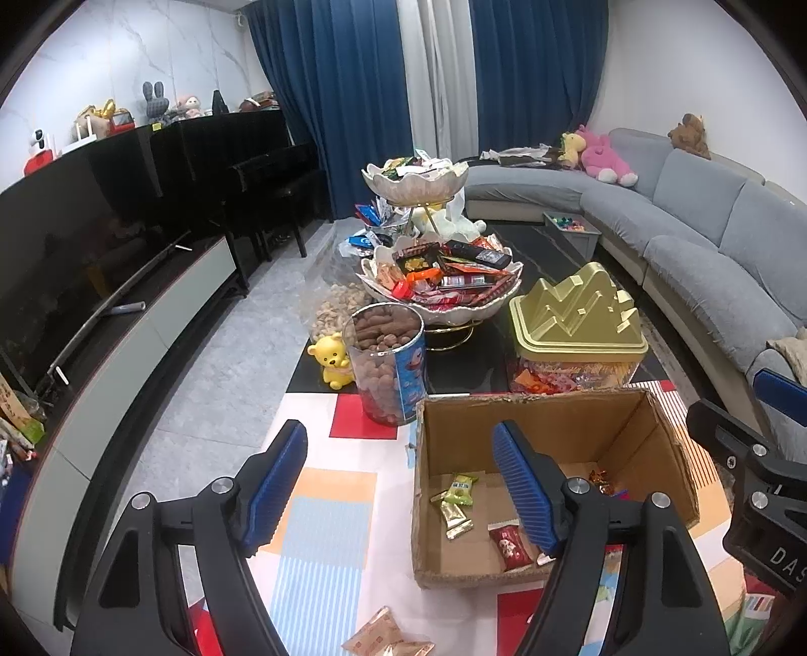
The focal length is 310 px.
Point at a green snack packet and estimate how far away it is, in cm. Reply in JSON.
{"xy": [458, 495], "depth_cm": 31.4}
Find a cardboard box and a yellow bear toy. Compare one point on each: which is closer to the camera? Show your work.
Cardboard box: pixel (618, 431), depth ≈ 27.4 cm
Yellow bear toy: pixel (329, 351), depth ≈ 45.0 cm
Compare the depths: 27.4 < 45.0
Answer: cardboard box
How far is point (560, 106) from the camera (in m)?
1.751
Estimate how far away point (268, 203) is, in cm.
168.8
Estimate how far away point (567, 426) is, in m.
0.270
